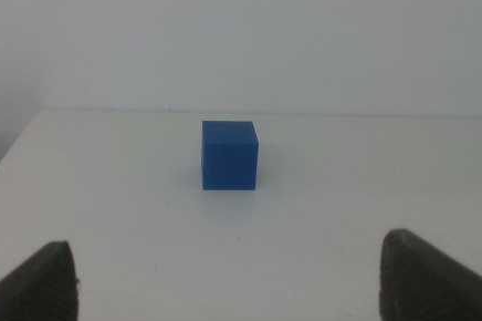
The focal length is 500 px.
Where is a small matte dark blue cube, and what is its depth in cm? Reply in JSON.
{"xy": [230, 155], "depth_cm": 47.0}
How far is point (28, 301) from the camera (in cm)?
9.1
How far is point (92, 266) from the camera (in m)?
0.388
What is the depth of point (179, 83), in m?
0.634
